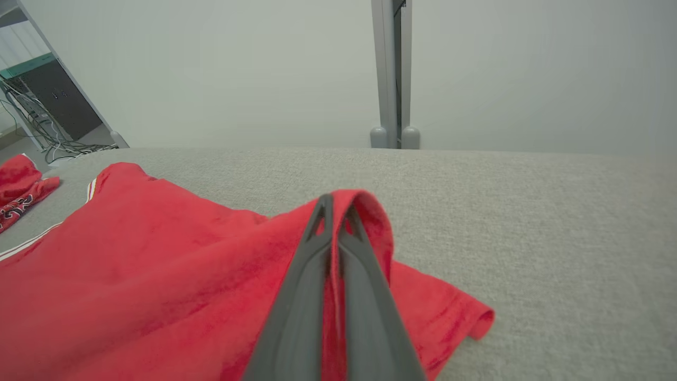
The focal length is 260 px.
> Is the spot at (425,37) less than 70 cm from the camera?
yes
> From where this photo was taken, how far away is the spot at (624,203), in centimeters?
19.3 cm, roughly.
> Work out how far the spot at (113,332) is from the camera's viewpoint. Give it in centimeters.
Its depth is about 14.7 cm.
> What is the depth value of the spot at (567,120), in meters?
0.462 m from the camera.
